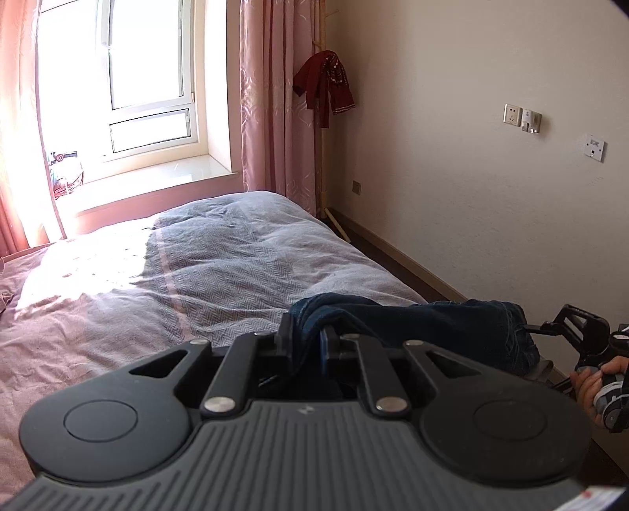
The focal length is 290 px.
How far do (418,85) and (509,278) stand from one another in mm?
1088

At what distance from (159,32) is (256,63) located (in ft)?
3.381

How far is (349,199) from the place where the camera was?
2.161 metres

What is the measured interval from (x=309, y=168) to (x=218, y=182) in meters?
0.530

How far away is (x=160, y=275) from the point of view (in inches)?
30.14

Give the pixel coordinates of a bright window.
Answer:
(146,79)

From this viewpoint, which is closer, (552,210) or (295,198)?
(552,210)

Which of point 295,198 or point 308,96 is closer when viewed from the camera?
point 308,96

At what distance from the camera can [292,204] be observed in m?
1.130

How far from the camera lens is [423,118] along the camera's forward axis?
1364 mm

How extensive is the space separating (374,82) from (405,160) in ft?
1.837

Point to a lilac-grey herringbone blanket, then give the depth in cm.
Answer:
[220, 267], 79.3 cm

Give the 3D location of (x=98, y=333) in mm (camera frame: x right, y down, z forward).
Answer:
(-507, 200, 558)

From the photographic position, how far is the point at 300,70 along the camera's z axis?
1379 millimetres

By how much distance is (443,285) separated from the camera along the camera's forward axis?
1548 mm

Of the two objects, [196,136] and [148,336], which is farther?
[196,136]

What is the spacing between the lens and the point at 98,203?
4.285ft

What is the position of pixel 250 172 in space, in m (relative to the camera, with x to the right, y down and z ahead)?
(-0.322, -0.442, 1.596)

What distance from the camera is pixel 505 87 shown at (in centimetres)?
89.3

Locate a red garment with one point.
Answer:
[326, 87]
